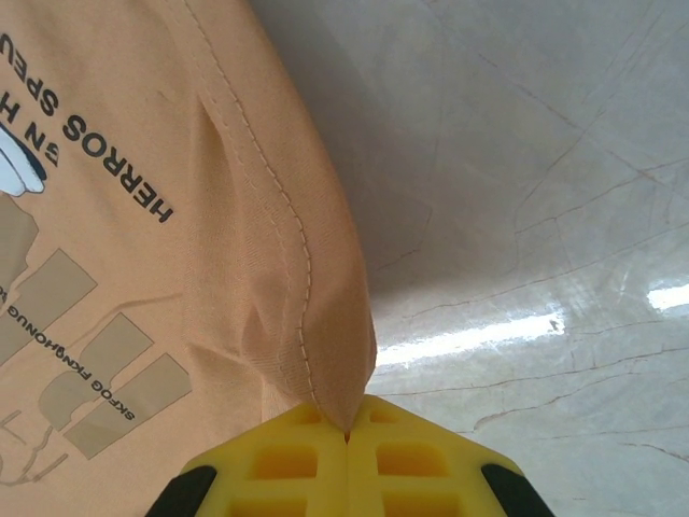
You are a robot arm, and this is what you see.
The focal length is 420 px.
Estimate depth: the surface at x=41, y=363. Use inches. Roughly 6.6 inches.
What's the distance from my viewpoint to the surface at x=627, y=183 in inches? The depth is 3.3 inches.
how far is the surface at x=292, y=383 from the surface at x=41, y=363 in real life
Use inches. Just about 5.5 inches.
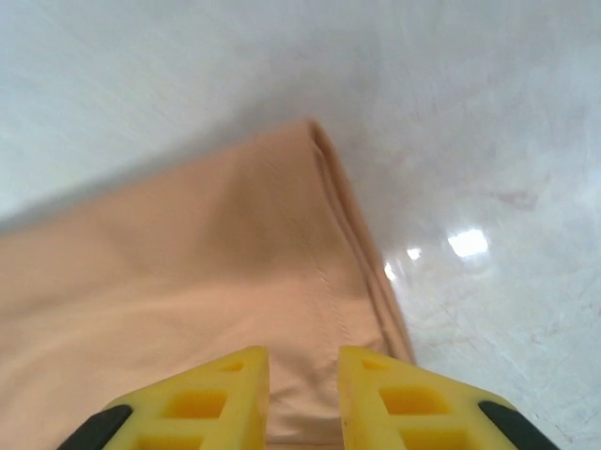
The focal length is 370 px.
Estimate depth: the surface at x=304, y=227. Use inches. Roughly 4.4 inches.
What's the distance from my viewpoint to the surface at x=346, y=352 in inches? The depth is 3.3 inches.
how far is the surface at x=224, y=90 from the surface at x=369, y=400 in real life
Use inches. Just about 3.3 inches.
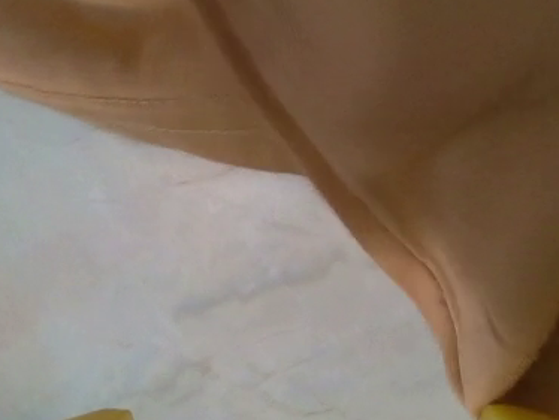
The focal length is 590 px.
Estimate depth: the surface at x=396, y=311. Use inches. Roughly 4.3 inches.
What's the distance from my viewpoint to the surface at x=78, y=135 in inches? The depth is 5.6 inches.
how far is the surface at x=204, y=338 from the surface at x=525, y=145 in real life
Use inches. Just about 4.1 inches.
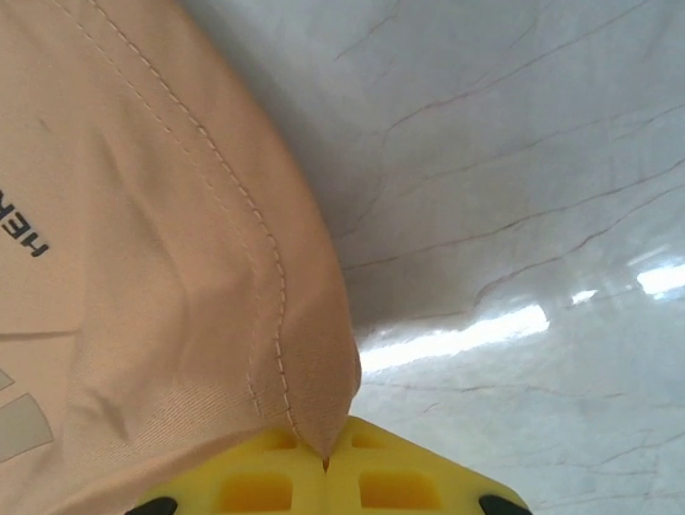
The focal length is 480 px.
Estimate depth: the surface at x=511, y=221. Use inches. Roughly 3.7 inches.
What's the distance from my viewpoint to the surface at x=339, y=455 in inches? The depth is 2.9 inches.
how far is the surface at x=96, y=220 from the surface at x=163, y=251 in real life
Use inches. Just about 0.7 inches.
